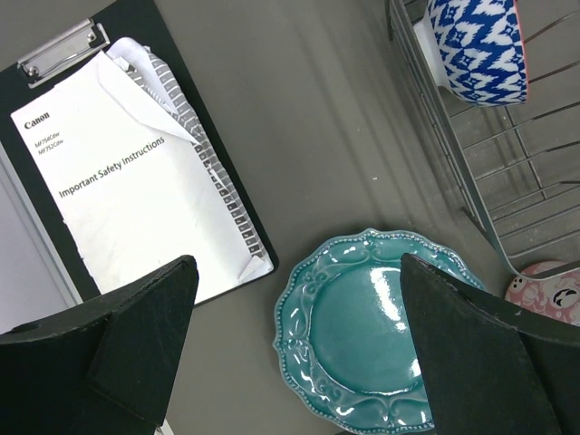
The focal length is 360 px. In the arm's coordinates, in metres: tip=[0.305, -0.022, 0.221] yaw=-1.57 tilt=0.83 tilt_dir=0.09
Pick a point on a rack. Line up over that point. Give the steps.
Rack: at (520, 201)
Spot straight below the gripper: (320, 227)
Offset right in the image ~ 0.189 m
Offset up in the image ~ 0.025 m
Image right, in the arm's axes = (cos(yaw), sin(yaw)) = (cos(-1.57), sin(-1.57)) = (0.001, -1.000)
Image up, in the arm's axes = (-sin(yaw), cos(yaw)) = (1.000, 0.001)
Move = offset right * image right + offset up * image up = 0.189 * (0.001, -1.000) + 0.025 * (1.000, 0.001) = (0.025, -0.189) m
New position = tip + move = (0.305, -0.022) + (0.025, -0.189) = (0.330, -0.211) m
Length of the move = sqrt(0.025**2 + (-0.189)**2) = 0.191 m
Lined up before moving (within 0.02 m)? 0.191 >= 0.02, so no
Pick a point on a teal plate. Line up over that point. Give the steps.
Teal plate: at (343, 343)
Spot straight below the gripper: (320, 227)
Offset right in the image ~ 0.022 m
Offset up in the image ~ -0.116 m
Image right, in the arm's axes = (cos(yaw), sin(yaw)) = (cos(-1.57), sin(-1.57)) = (0.001, -1.000)
Image up, in the arm's axes = (-sin(yaw), cos(yaw)) = (1.000, 0.001)
Move = offset right * image right + offset up * image up = 0.022 * (0.001, -1.000) + (-0.116) * (1.000, 0.001) = (-0.116, -0.022) m
New position = tip + move = (0.305, -0.022) + (-0.116, -0.022) = (0.189, -0.044) m
Length of the move = sqrt((-0.116)**2 + (-0.022)**2) = 0.118 m
Lined up before moving (within 0.02 m)? 0.118 >= 0.02, so no
